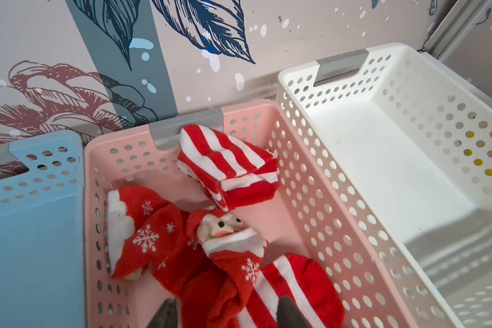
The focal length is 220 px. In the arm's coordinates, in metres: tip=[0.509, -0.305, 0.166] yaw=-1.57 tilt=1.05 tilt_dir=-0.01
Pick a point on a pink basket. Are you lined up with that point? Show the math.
Pink basket: at (128, 149)
Spot straight below the gripper: (220, 318)
Offset right in the picture ≈ -0.100 m
Offset up in the picture ≈ 0.147 m
Picture right, in the arm's axes = (cos(yaw), sin(yaw)) = (cos(-1.57), sin(-1.57)) = (0.001, -1.000)
Picture up, in the arm's axes = (-sin(yaw), cos(yaw)) = (1.000, 0.001)
Move = offset right × picture right + offset up × picture up = -0.100 × (0.001, -1.000) + 0.147 × (1.000, 0.001) = (0.147, 0.100) m
Target = tip + move = (0.509, -0.305) + (0.147, 0.100) = (0.656, -0.205) m
Distance to move = √(0.147² + 0.100²) = 0.178 m
Lined up (within 0.02 m)? 0.178 ≥ 0.02, so no
